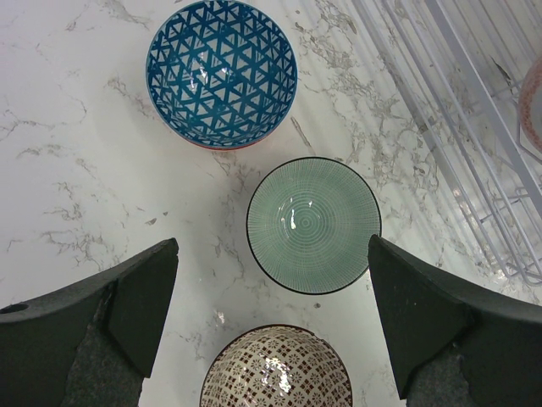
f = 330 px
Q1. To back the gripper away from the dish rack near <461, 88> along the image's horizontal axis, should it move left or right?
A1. Left.

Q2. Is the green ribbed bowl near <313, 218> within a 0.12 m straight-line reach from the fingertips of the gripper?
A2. No.

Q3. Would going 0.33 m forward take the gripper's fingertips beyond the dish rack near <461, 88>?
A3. Yes.

